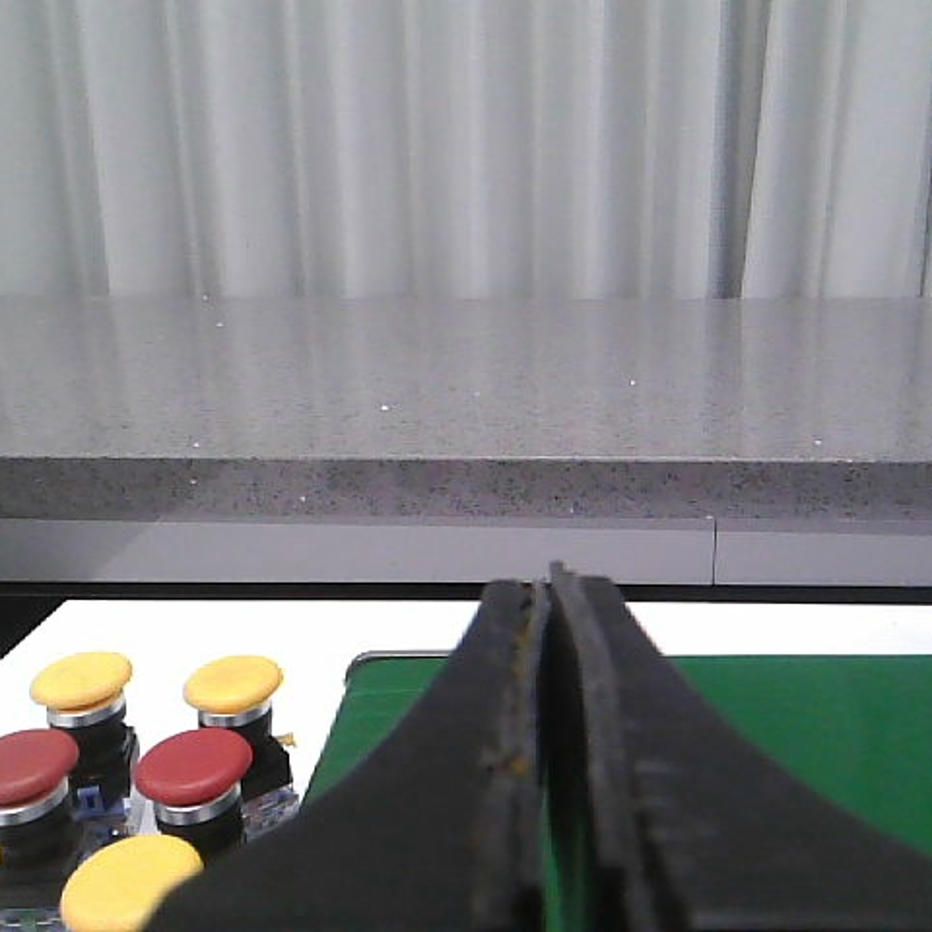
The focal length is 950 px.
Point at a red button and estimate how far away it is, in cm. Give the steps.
Location: (199, 765)
Edges: (138, 766), (249, 766)
Apparent size = 249 - 138 = 111 px
True size ≈ 3.7 cm
Distance = focal length × true size / apparent size = 950 × 3.7 / 111 = 31.7 cm
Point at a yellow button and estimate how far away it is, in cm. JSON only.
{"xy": [111, 894], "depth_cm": 27.4}
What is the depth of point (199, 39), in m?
0.992
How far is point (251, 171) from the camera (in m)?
1.036
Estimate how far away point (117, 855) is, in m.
0.289
